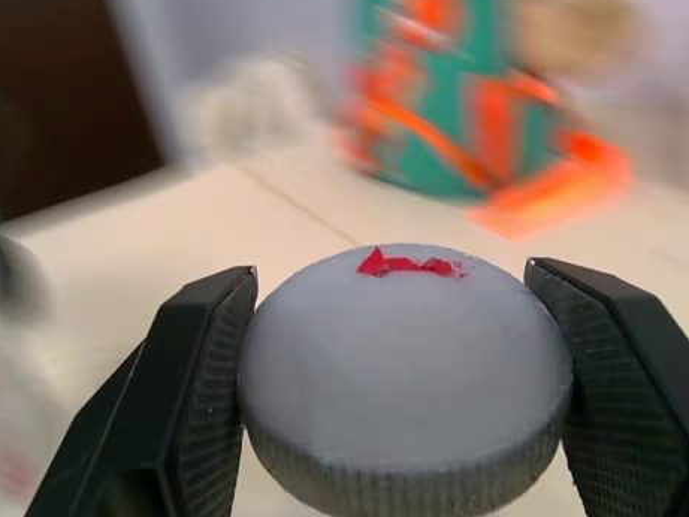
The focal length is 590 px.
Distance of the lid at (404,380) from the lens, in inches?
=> about 3.0 in
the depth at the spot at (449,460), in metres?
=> about 0.067 m
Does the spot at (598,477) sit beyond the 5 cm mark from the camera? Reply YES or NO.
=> YES
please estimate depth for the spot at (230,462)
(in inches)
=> about 3.1 in
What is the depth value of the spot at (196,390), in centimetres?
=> about 6.6 cm
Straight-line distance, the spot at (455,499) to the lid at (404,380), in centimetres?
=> about 1.5 cm
